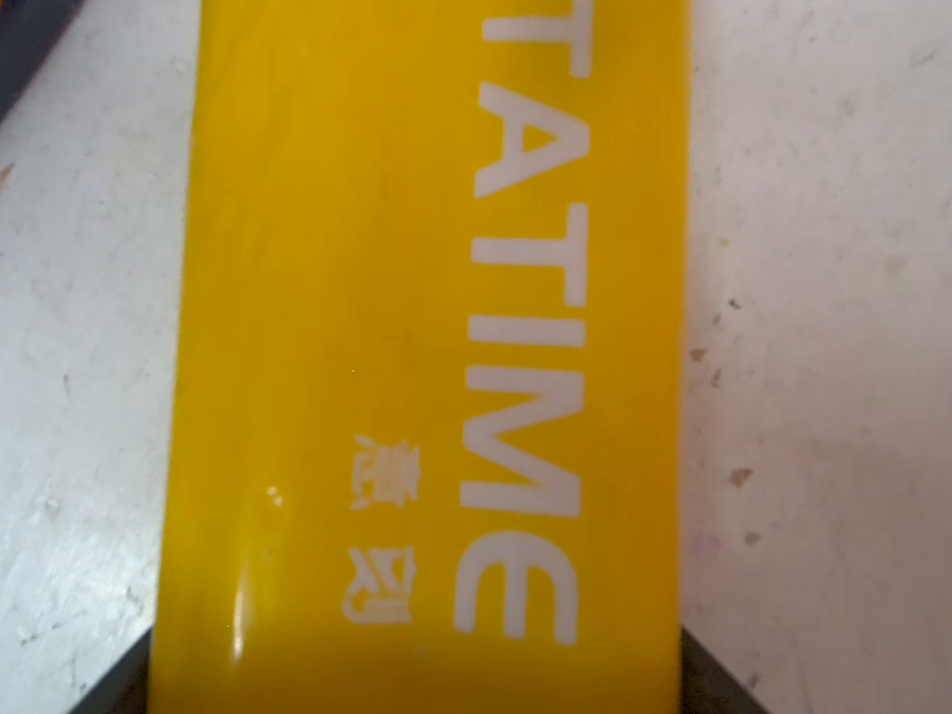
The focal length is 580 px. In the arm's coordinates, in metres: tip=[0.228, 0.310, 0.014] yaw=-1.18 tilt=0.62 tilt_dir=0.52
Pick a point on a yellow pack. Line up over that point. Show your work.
Yellow pack: pixel (419, 587)
Spot straight below the gripper: (393, 649)
Gap right in the image ≈ 0.006 m
Gap up in the image ≈ 0.016 m
Image right, in the arm's axes = (cos(yaw), sin(yaw)) = (cos(-1.18), sin(-1.18)) = (0.381, -0.925)
Image up, in the arm's axes = (-sin(yaw), cos(yaw)) = (0.925, 0.381)
Move = gap right × image right + gap up × image up = 0.006 × (0.381, -0.925) + 0.016 × (0.925, 0.381) = (0.017, 0.001) m
Goal = tip + move = (0.228, 0.310) + (0.017, 0.001) = (0.245, 0.311) m
Distance to move = √(0.017² + 0.001²) = 0.017 m
Lined up already (within 0.02 m)? 0.017 < 0.02, so yes
